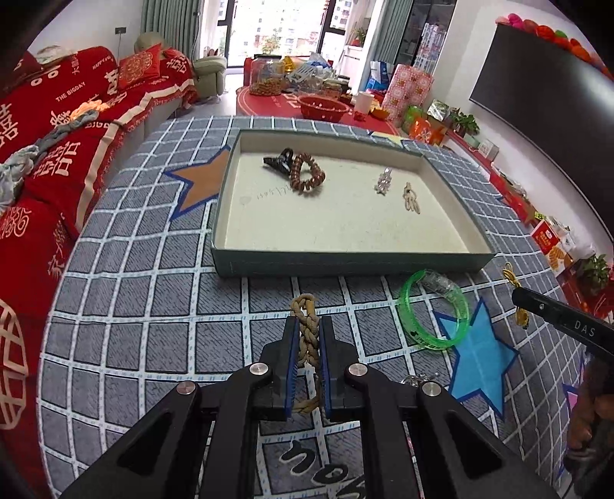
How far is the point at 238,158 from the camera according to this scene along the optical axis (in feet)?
0.877

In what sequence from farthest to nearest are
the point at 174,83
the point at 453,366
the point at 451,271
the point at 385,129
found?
the point at 174,83, the point at 385,129, the point at 451,271, the point at 453,366

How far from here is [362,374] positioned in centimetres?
7.1

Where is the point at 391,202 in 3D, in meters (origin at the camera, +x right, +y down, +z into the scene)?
(0.101, -0.075, 0.273)

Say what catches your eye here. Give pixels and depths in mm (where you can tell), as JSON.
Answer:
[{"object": "tan braided bracelet", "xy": [307, 338]}, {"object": "blue star", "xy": [479, 357], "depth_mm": 168}, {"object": "green bangle", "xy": [433, 314]}, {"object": "brown coil tie", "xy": [307, 175]}, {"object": "tray", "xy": [345, 263], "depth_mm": 178}, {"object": "red sofa", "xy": [50, 153]}]

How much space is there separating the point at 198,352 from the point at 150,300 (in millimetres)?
60

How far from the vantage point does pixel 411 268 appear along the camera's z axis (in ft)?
0.656

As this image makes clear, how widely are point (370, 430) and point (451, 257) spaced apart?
193 millimetres

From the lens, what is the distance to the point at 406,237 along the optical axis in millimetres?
239

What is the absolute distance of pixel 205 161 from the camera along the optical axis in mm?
271

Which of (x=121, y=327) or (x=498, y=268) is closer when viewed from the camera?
(x=121, y=327)

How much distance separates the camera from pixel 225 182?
20.5 centimetres

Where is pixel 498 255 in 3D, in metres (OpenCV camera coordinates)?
(0.276, -0.011, 0.266)

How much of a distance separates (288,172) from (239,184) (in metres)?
0.058

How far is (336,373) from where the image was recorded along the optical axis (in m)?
0.075

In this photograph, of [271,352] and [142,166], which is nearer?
[271,352]

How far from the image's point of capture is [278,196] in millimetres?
241

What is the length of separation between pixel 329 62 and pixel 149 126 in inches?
49.60
